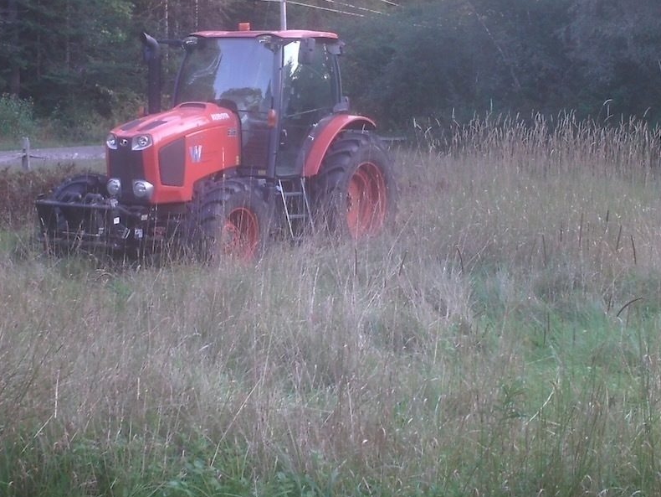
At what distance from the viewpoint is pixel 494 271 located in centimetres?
906

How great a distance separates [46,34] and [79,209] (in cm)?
2706

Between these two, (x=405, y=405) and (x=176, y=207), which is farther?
(x=176, y=207)

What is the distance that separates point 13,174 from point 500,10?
1161 cm

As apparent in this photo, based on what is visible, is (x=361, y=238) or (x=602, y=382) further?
(x=361, y=238)

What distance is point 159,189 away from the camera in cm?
927

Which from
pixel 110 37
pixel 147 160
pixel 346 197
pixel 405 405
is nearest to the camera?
pixel 405 405

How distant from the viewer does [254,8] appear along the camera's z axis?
32.7 meters

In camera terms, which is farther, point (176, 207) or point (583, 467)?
point (176, 207)

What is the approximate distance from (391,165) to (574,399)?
726 centimetres

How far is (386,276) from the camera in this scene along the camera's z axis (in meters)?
7.49

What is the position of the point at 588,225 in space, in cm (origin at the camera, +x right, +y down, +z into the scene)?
(251, -23, 936)

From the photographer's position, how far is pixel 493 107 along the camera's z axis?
21209mm

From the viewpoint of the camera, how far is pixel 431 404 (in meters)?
5.28

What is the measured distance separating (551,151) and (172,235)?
5.16 metres

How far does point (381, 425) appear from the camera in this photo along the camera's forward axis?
193 inches

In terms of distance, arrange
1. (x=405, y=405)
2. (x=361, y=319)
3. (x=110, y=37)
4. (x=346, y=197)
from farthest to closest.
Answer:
(x=110, y=37) > (x=346, y=197) > (x=361, y=319) > (x=405, y=405)

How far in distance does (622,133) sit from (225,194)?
658cm

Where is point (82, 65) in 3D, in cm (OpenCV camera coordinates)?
(-910, -669, 3441)

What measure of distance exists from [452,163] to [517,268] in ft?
14.1

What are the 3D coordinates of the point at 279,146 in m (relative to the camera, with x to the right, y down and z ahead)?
(-0.56, -1.12, 10.44)

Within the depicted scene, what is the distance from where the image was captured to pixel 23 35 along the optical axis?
34.3 meters

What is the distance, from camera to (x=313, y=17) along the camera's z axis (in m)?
32.9
